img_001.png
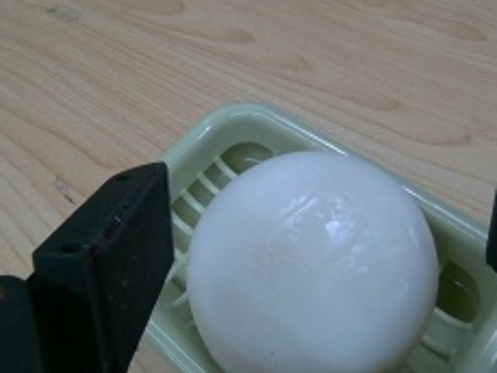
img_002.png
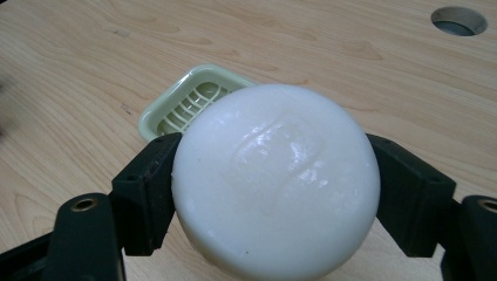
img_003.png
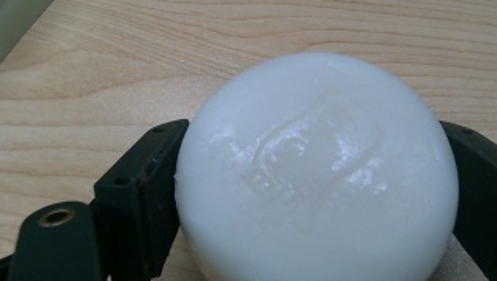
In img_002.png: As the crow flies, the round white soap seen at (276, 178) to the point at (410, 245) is 42 mm.
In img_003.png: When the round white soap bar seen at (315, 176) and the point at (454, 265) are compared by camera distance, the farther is the point at (454, 265).
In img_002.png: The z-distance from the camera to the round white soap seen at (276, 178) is 70 mm.
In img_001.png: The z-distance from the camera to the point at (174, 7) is 264 mm.
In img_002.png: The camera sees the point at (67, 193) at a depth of 200 mm.
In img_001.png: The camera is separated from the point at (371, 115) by 200 mm.
